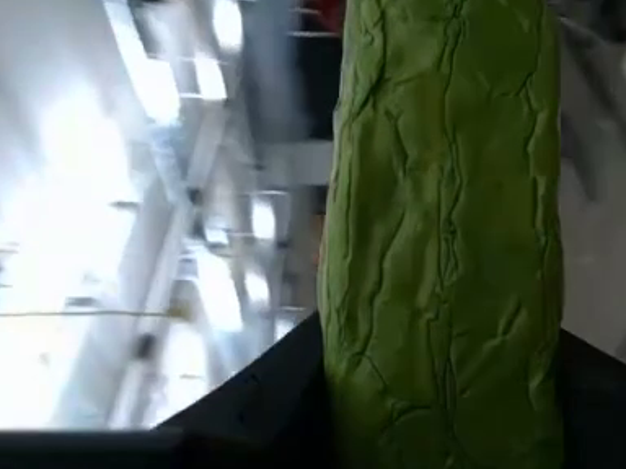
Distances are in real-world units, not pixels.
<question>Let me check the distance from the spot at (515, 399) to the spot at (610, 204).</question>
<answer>107.5 inches.</answer>
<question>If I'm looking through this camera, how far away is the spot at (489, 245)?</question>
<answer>2.8 inches.</answer>
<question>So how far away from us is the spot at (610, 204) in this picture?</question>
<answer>94.4 inches.</answer>
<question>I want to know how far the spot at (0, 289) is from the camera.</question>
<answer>97.6 inches.</answer>
